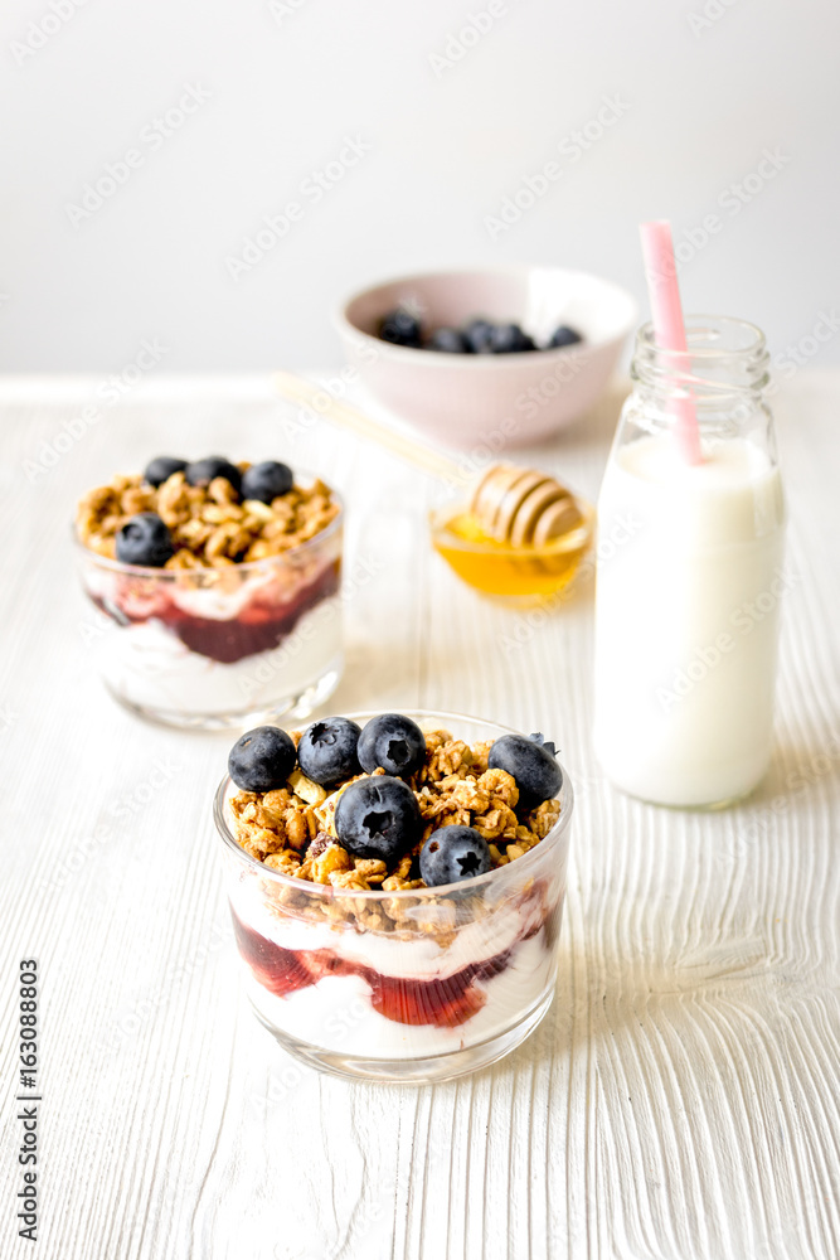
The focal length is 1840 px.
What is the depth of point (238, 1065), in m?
0.461
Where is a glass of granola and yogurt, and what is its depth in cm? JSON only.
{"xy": [396, 887], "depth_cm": 42.6}
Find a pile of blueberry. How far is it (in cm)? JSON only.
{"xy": [389, 794], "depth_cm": 43.2}
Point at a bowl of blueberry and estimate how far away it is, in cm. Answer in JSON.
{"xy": [489, 350], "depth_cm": 77.6}
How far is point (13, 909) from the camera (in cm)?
51.2
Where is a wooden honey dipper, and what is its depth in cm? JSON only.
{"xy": [494, 490], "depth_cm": 66.9}
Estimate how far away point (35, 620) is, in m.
0.659
